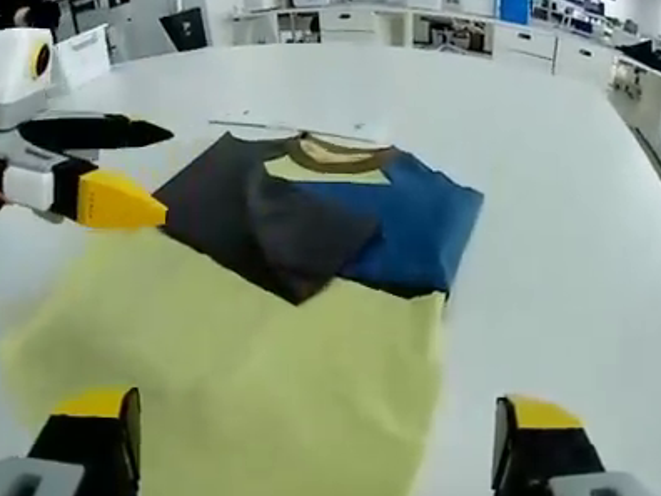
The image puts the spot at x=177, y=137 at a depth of 0.498 m.
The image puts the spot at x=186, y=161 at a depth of 0.434 m.
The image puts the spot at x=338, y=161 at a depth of 0.393 m.
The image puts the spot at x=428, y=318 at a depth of 0.233 m.
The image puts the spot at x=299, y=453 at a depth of 0.175 m.
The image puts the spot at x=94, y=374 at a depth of 0.209 m.
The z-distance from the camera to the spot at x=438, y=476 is 0.159 m.
